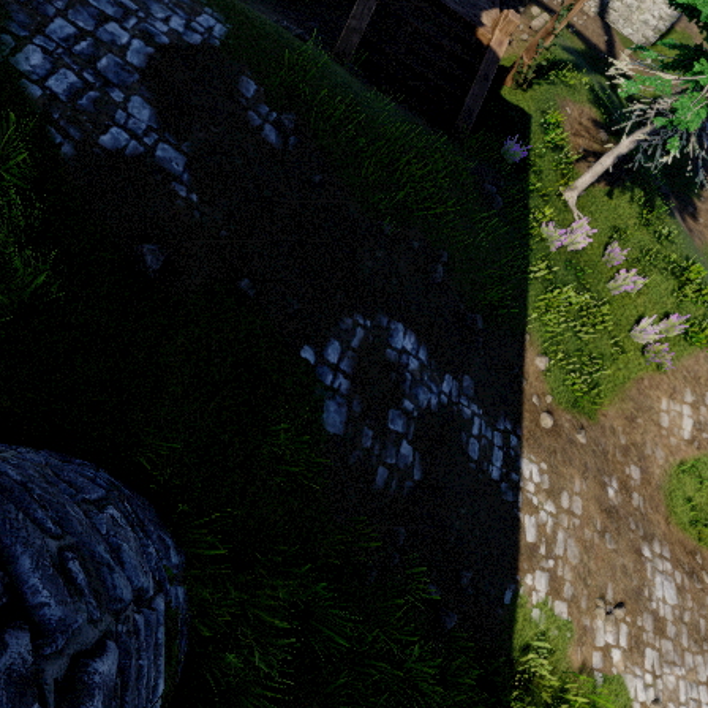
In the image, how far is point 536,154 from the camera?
12.6 metres

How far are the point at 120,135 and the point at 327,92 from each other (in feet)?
12.0

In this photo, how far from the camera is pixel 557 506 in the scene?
31.0 feet

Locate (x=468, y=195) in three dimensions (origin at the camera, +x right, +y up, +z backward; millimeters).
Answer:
(2219, 3122, -9623)

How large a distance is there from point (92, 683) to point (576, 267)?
1247cm

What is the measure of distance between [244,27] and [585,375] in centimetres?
938

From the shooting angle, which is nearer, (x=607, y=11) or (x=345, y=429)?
(x=345, y=429)

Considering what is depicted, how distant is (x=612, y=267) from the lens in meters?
13.1

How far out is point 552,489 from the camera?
952cm

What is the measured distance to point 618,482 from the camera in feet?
35.4

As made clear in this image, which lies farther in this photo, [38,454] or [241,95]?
[241,95]

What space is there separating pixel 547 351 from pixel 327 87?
6.49 metres

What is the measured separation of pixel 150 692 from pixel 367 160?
6.85m

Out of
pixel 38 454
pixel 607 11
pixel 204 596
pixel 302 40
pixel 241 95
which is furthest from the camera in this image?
pixel 607 11

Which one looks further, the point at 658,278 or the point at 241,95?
the point at 658,278

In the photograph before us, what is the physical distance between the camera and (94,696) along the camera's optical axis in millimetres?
1880

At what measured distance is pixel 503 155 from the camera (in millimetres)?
11746

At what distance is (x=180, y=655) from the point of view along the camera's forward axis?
4369mm

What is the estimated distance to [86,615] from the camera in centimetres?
204

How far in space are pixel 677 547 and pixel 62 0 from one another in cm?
1404

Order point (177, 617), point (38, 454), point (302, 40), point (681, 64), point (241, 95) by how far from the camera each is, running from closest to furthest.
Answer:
point (38, 454), point (177, 617), point (241, 95), point (302, 40), point (681, 64)

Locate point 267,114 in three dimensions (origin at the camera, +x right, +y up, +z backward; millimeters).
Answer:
(-1181, 3308, -6652)

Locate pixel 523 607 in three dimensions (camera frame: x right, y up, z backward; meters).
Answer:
(2.71, -3.99, -8.52)
